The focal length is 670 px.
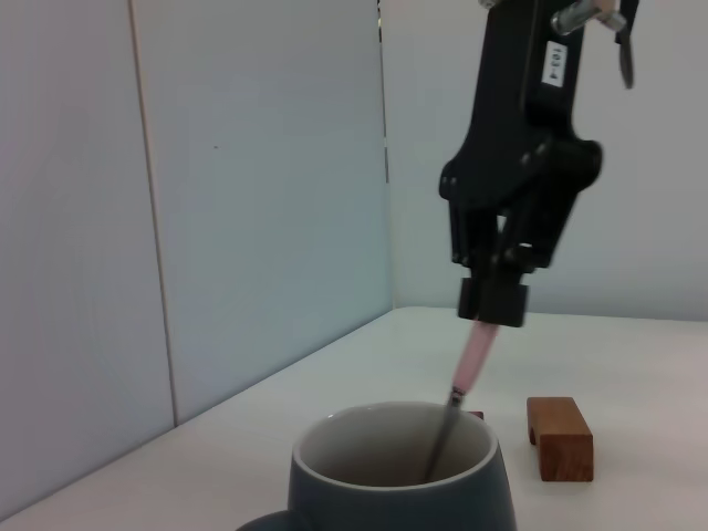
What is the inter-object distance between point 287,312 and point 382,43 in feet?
1.159

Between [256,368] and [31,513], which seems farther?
[256,368]

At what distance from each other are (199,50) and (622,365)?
1.399 ft

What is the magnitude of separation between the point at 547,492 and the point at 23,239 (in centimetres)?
32.7

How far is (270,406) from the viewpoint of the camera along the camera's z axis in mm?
535

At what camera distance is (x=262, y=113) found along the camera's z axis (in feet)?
1.898

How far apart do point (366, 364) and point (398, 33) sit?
1.279ft

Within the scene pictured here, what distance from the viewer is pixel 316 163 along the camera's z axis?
0.660 meters

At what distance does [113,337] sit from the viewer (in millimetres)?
446

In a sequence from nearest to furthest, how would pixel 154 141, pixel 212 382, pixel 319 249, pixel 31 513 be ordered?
pixel 31 513, pixel 154 141, pixel 212 382, pixel 319 249

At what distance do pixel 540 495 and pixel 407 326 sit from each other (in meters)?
0.372

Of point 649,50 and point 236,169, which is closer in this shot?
point 236,169

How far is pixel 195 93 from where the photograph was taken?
1.655ft

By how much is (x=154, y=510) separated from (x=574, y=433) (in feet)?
0.798

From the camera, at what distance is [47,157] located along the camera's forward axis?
397 mm

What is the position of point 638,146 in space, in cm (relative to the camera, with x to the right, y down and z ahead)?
(29.9, -12.5, 69.6)

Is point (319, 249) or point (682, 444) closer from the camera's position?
point (682, 444)

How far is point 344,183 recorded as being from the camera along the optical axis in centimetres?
71.2

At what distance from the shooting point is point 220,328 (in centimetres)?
54.1

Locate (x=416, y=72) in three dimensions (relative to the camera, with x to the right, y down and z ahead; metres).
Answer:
(0.080, -0.225, 0.774)

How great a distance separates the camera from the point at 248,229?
0.566 meters

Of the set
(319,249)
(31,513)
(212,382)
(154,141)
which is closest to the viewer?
(31,513)

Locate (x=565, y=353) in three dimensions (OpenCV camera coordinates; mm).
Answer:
(199, 77, 615)
